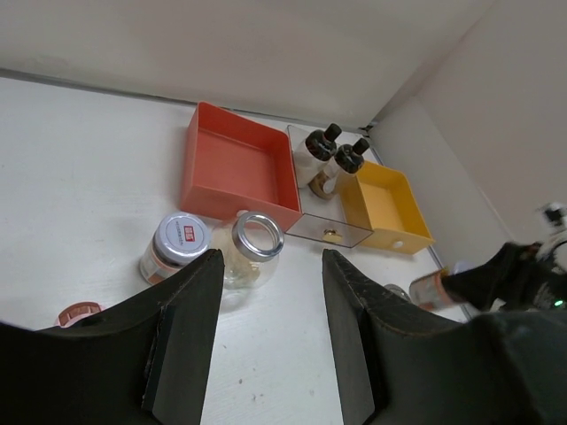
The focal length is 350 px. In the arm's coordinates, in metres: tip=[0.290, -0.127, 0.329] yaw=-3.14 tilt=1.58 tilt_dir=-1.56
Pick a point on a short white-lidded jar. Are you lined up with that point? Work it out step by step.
Short white-lidded jar: at (182, 236)
Going straight down, the gripper lands at: (128, 399)
Gap right in the image ≈ -0.001 m
Gap up in the image ≈ 0.151 m
Image right, in the arm's axes = (cos(yaw), sin(yaw)) = (cos(-3.14), sin(-3.14)) = (-1.000, -0.002)
Image up, in the arm's axes = (-sin(yaw), cos(yaw)) = (0.002, -1.000)
Move = gap right × image right + gap up × image up = -0.001 × (-1.000, -0.002) + 0.151 × (0.002, -1.000) = (0.001, -0.151) m
New position = tip + move = (0.290, -0.127) + (0.001, -0.151) = (0.291, -0.278) m
Length of the move = √(0.001² + (-0.151)²) = 0.151 m
Lined up (within 0.02 m)? 0.151 ≥ 0.02, so no
